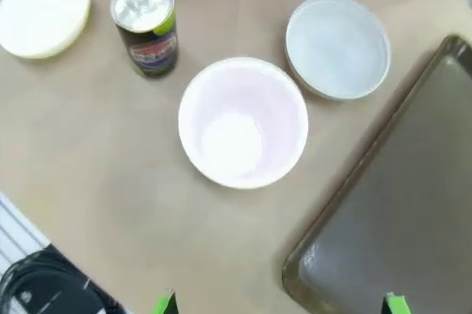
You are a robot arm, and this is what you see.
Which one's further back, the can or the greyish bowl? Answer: greyish bowl
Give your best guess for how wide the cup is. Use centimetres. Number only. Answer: 12.4
